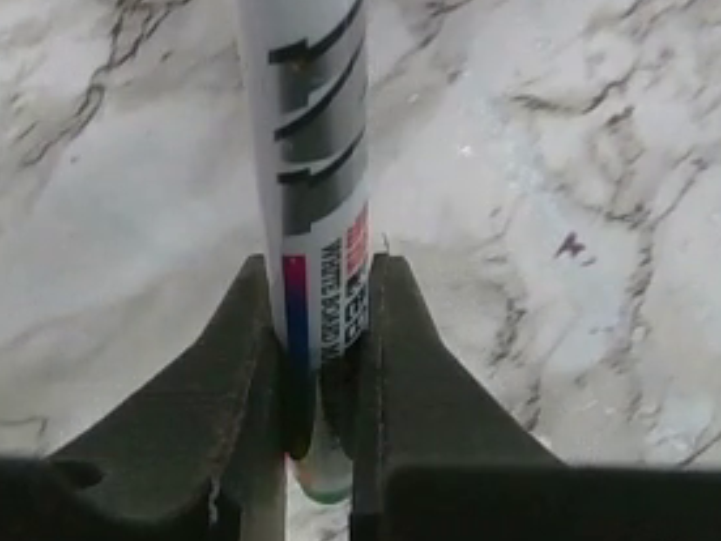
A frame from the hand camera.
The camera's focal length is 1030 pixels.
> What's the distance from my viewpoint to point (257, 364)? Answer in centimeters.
approximately 10 cm
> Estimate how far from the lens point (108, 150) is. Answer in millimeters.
approximately 199 mm
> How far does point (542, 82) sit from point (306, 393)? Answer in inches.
approximately 5 in
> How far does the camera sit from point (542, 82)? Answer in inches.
approximately 9 in
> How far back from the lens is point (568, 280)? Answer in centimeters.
approximately 23 cm
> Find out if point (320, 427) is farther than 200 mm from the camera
no
